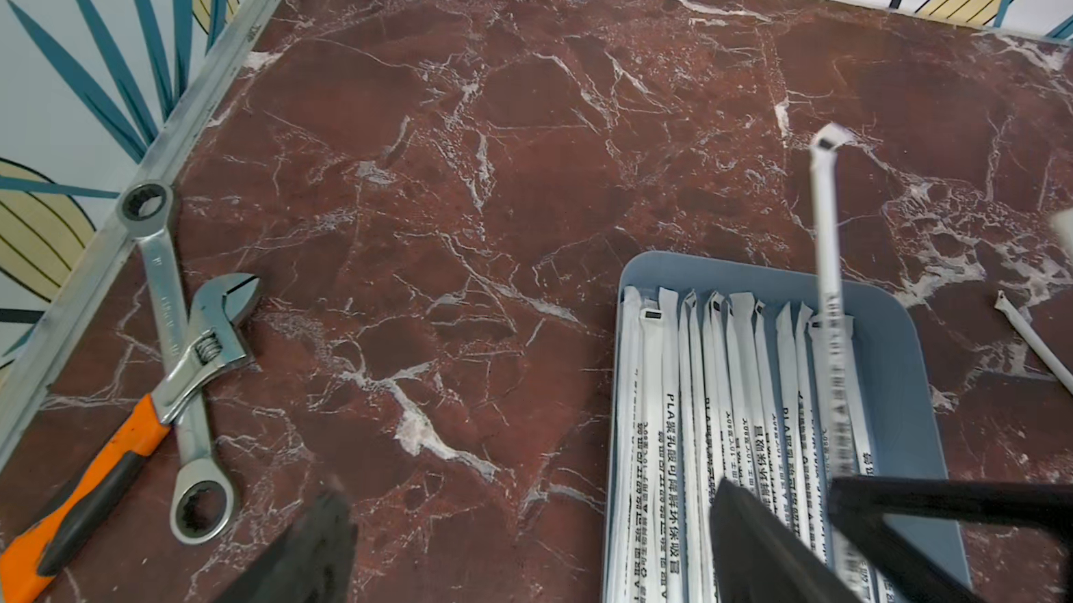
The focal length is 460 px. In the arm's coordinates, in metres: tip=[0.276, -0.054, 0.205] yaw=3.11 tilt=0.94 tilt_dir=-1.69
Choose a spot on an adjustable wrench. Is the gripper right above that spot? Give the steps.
Adjustable wrench: at (37, 554)
Spot straight below the gripper: (495, 498)
Gap right in the picture: about -0.231 m
Gap up in the picture: about -0.023 m
Picture right, in the arm's axes = (cos(yaw), sin(yaw)) = (cos(3.11), sin(3.11)) = (-1.000, 0.032)
Picture up, in the arm's axes = (-sin(yaw), cos(yaw)) = (-0.032, -1.000)
Move = gap right * picture right + gap up * picture up = -0.231 * (-1.000, 0.032) + (-0.023) * (-0.032, -1.000) = (0.232, 0.016) m
Target = tip + move = (0.276, -0.054) + (0.232, 0.016) = (0.508, -0.038) m
Length of the move = sqrt(0.232^2 + 0.016^2) = 0.233 m
Lined up (within 0.02 m)? 0.233 >= 0.02, so no
